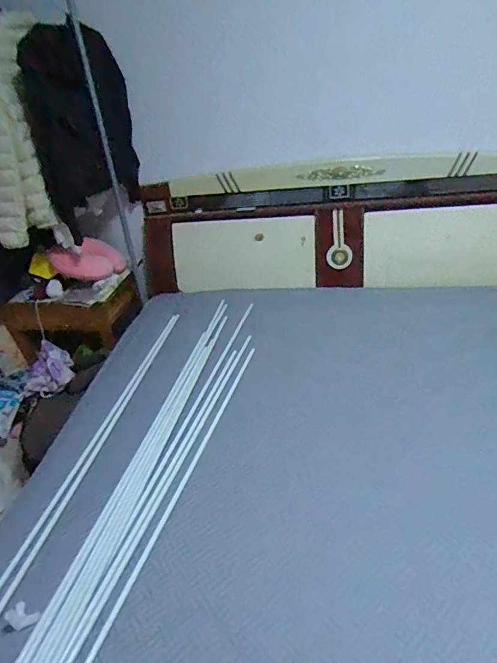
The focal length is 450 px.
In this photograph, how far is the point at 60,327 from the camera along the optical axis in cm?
190.3

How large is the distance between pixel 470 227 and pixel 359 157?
572 mm

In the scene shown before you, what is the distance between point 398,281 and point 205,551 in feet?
4.86

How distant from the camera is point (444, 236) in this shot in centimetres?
194.2

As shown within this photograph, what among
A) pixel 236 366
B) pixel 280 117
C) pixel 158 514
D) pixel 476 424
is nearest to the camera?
pixel 158 514

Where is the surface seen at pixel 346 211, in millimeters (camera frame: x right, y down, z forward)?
(436, -537, 1991)

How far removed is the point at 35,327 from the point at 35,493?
914 mm

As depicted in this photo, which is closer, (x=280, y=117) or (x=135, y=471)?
(x=135, y=471)

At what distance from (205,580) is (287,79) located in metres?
1.75

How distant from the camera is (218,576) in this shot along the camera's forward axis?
983mm

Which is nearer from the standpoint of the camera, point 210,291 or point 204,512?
point 204,512

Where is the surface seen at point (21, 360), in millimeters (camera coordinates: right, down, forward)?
(-1051, 135, 2068)

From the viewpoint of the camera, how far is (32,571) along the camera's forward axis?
1.04 metres

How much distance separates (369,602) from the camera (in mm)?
921

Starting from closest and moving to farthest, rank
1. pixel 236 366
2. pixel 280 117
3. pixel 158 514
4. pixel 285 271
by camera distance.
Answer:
pixel 158 514, pixel 236 366, pixel 280 117, pixel 285 271

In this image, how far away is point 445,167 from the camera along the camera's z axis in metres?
1.89

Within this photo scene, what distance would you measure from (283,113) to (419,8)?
0.58 metres

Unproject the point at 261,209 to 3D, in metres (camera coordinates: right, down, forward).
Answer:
(0.060, -0.564, 2.069)

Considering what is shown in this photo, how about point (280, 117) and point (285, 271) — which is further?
point (285, 271)

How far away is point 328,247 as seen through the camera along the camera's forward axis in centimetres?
204.0

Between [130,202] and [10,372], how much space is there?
97.6cm

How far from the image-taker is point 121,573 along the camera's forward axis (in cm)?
100.7

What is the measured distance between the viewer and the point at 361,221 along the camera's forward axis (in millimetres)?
2004
